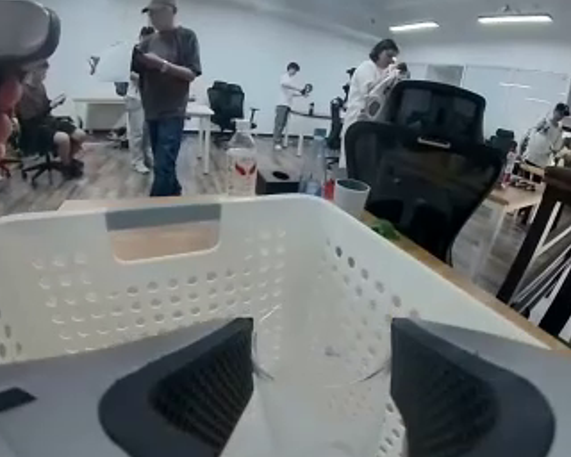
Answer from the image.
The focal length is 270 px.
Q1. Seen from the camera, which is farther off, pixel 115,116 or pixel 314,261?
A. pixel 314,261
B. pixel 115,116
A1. B

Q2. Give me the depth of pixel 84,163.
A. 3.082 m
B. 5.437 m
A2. A

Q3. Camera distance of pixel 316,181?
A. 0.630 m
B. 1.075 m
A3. A

